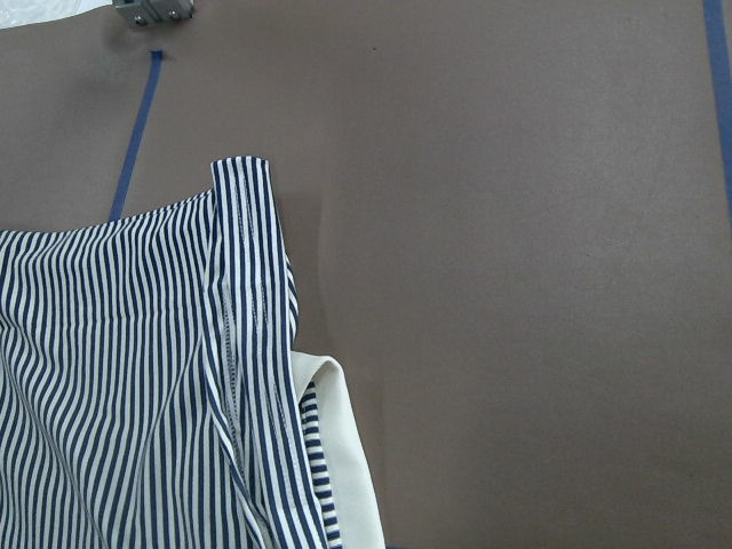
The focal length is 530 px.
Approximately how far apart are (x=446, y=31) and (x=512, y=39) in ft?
0.153

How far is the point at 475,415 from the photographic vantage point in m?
0.279

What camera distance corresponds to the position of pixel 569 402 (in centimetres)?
26.8

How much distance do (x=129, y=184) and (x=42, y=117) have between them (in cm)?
12.8

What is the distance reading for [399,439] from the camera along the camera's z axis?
285 millimetres

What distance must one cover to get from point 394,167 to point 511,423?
0.172 m

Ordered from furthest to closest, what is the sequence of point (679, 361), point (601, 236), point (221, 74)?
point (221, 74) → point (601, 236) → point (679, 361)

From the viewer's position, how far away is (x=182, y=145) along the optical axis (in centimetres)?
39.9

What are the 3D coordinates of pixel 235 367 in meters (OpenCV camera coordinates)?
(-0.078, 0.056, 0.312)

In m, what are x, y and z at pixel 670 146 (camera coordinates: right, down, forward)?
(0.172, -0.072, 0.300)

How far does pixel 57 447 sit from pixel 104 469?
37mm

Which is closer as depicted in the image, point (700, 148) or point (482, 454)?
point (482, 454)

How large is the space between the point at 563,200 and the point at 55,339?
0.341m

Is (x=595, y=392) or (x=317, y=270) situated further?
(x=317, y=270)

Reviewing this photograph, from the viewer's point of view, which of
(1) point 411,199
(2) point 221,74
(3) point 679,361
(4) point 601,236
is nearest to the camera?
(3) point 679,361

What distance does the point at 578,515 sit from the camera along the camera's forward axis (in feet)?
0.822

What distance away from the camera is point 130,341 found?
0.347m

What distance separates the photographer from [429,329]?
0.301 meters

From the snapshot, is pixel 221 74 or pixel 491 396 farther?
pixel 221 74

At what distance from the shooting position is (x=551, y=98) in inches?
13.01

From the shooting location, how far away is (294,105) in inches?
15.08

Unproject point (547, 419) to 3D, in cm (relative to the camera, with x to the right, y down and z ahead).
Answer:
(9.1, 7.4, 26.8)

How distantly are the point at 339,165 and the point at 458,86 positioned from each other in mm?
95
